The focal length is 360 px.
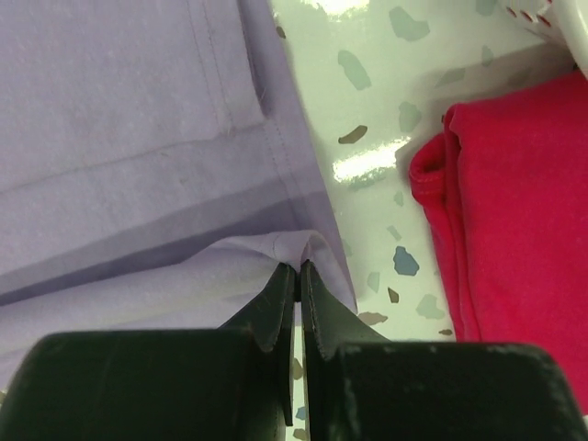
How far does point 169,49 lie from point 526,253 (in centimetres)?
18.2

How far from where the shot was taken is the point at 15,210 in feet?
0.595

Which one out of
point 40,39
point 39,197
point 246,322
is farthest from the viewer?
point 39,197

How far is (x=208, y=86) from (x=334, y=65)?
5.6 cm

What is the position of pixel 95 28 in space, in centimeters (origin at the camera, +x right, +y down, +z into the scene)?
(-8.4, -8.1, 14.5)

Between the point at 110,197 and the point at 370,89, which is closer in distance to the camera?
the point at 370,89

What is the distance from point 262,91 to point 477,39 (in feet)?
0.307

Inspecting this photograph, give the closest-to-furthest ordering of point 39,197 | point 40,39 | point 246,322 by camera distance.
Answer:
point 246,322 < point 40,39 < point 39,197

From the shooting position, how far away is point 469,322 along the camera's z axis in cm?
19.0

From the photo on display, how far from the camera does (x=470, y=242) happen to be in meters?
0.160

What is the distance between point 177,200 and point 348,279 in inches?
3.95

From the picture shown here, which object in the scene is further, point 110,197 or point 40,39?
point 110,197

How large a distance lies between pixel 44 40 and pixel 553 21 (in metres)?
0.186

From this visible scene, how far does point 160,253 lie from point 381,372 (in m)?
0.182

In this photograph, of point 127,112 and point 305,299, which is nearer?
point 305,299

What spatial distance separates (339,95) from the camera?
0.160 m

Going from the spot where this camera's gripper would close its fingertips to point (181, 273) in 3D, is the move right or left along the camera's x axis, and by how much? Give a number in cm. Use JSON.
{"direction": "left", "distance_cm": 5.4}

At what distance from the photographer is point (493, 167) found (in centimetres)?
14.1

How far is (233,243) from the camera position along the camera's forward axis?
16.4 cm

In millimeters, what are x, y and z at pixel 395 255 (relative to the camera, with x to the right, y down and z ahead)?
(52, 16, 199)

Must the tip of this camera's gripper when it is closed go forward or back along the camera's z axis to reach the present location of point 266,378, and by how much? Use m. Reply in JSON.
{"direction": "back", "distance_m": 0.099}

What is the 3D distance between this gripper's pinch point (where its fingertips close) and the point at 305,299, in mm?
48

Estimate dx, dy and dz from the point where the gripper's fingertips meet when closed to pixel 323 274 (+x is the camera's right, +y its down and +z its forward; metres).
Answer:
(0.013, 0.006, 0.031)

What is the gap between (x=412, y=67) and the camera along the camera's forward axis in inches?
6.12

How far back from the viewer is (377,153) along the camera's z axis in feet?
0.566

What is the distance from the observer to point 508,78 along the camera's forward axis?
0.518ft

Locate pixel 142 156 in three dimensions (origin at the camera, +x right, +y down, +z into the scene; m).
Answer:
(-0.075, -0.033, 0.170)
